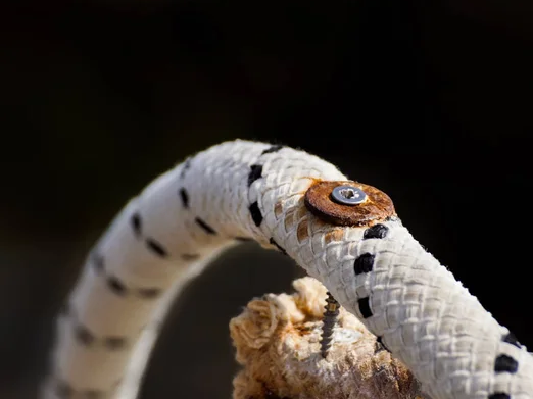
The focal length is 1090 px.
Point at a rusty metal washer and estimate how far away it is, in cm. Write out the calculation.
Position in the image: (348, 212)
Edges: (304, 199), (394, 210)
Size in the image = √((394 - 304)² + (210 - 199)²) = 91 px
True size ≈ 2.4 cm
Depth = focal length × true size / size in the image = 1090 × 2.4 / 91 = 28.7 cm
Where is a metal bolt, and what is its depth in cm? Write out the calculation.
Position in the image: (329, 323)
Edges: (324, 357), (331, 294)
Size in the image = √((331 - 324)² + (357 - 294)²) = 63 px
True size ≈ 1.8 cm
Depth = focal length × true size / size in the image = 1090 × 1.8 / 63 = 31.1 cm
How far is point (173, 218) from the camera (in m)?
0.38
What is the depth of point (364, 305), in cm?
27.1
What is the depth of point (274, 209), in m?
0.30
